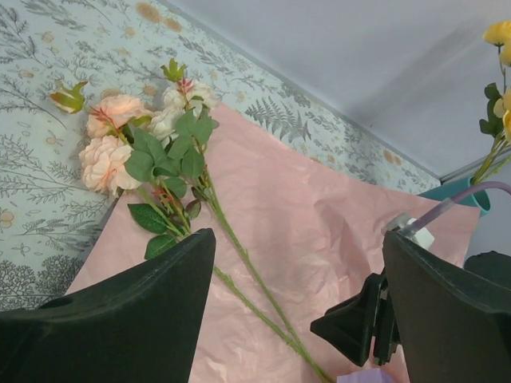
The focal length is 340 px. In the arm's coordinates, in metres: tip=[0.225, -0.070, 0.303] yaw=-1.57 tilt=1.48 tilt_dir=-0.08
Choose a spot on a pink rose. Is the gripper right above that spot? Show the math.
Pink rose: pixel (105, 155)
Spot straight below the gripper: (120, 337)
Gap right in the image: about -0.074 m
Gap up in the image: about 0.166 m
Image right, in the arm's axes = (cos(yaw), sin(yaw)) = (cos(-1.57), sin(-1.57)) = (0.001, -1.000)
Image up, in the arm's axes = (-sin(yaw), cos(yaw)) = (1.000, 0.001)
Move = gap right * image right + gap up * image up = -0.074 * (0.001, -1.000) + 0.166 * (1.000, 0.001) = (0.166, 0.074) m
Goal = tip + move = (0.225, -0.070) + (0.166, 0.074) = (0.391, 0.004) m
Distance to move = sqrt(0.166^2 + 0.074^2) = 0.182 m
Lined up (within 0.02 m)? 0.182 >= 0.02, so no
